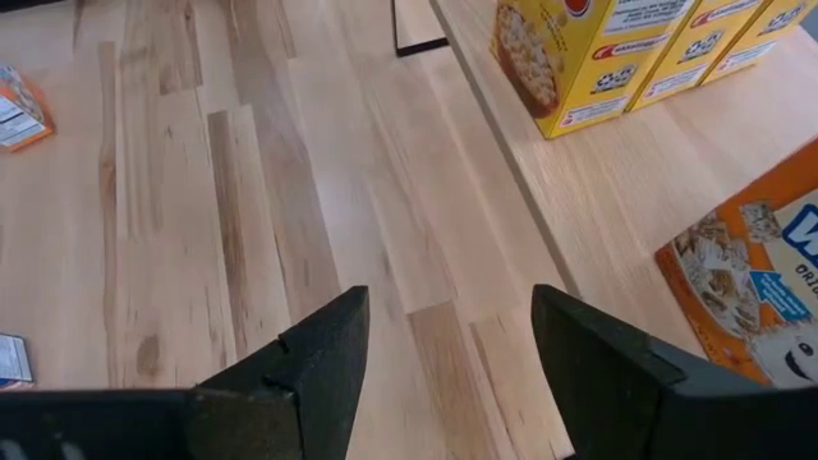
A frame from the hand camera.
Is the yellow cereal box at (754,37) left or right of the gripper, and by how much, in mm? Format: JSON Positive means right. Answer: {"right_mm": 156}
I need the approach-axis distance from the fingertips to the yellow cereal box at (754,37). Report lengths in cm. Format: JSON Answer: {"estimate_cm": 12.8}
